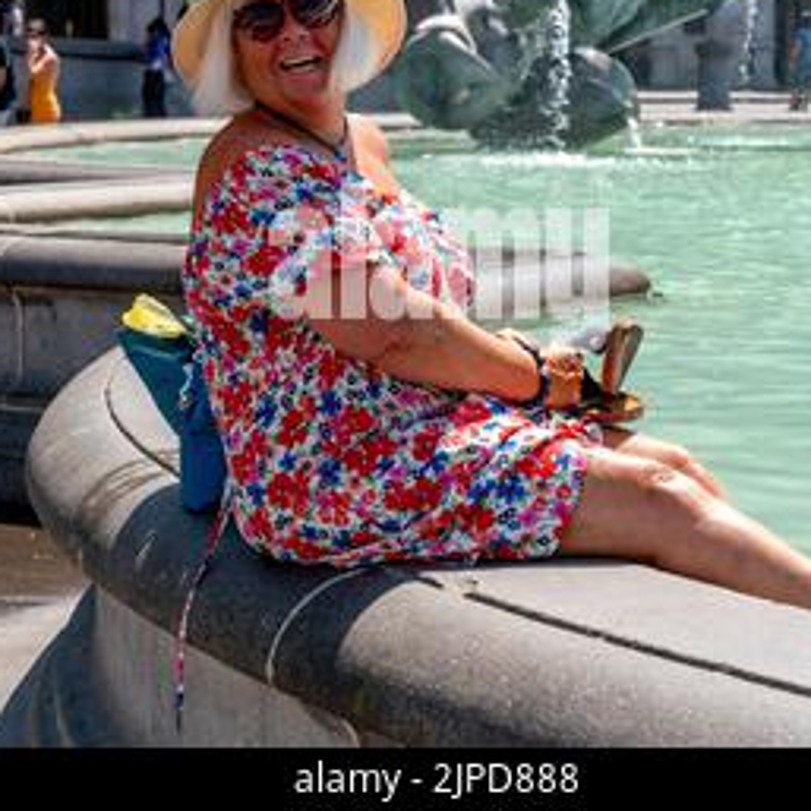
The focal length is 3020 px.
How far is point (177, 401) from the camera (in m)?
5.168
